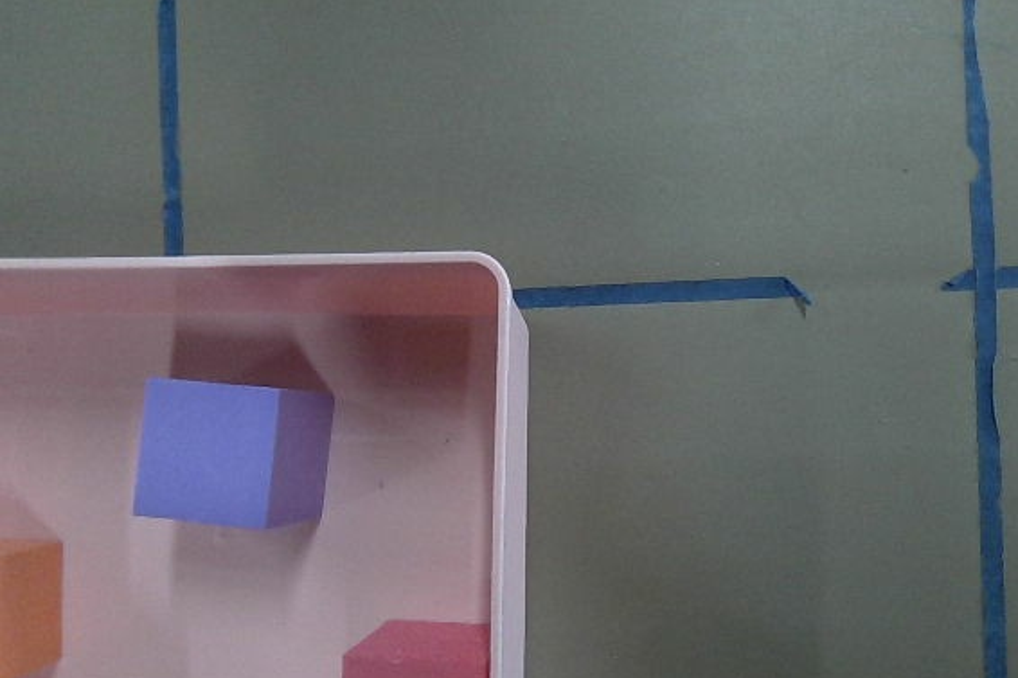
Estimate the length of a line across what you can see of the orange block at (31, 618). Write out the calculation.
Real size ≈ 6.5 cm
Opposite edges: (31, 540), (31, 671)
Size in pixels = 671 - 540 = 131 px
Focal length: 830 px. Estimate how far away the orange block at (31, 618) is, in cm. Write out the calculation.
Distance = focal length · real size / size in pixels = 830 · 6.5 / 131 = 41.2 cm
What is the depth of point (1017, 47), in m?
0.388
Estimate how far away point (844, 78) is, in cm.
39.6
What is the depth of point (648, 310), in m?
0.403
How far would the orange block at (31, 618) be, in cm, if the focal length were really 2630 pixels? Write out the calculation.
Distance = focal length · real size / size in pixels = 2630 · 6.5 / 131 = 130.5 cm
